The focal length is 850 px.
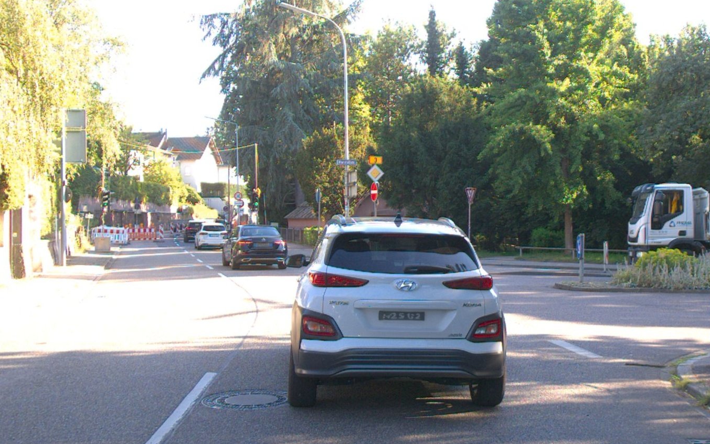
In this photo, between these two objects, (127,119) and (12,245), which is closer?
(12,245)

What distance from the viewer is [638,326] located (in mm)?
13511

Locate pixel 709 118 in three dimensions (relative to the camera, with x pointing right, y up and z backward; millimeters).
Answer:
(14448, 4002, -33672)

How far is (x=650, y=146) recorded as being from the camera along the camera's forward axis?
3525cm

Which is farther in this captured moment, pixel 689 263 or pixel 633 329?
pixel 689 263

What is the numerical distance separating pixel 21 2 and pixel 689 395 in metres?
13.8

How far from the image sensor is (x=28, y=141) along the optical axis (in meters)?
15.7

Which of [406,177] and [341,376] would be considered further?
[406,177]

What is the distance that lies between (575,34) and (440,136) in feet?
25.6

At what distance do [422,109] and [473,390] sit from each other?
3620 centimetres

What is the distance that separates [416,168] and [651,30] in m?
14.9

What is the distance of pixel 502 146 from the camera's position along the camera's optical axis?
4106 cm

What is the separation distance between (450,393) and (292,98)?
62722 mm

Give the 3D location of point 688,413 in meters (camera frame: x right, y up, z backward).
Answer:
(2.76, -1.52, -6.87)

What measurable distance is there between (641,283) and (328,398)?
16.3 meters

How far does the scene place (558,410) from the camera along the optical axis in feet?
22.6

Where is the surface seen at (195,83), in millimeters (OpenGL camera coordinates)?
(-12792, 10646, -69143)

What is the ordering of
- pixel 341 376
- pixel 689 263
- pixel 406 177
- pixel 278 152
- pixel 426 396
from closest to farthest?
pixel 341 376 < pixel 426 396 < pixel 689 263 < pixel 406 177 < pixel 278 152

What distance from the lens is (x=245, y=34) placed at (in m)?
67.0

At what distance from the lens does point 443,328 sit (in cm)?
627

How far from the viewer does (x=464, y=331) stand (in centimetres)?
635

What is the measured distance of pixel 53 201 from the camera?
32215mm

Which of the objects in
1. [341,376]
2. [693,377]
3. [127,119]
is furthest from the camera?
[127,119]
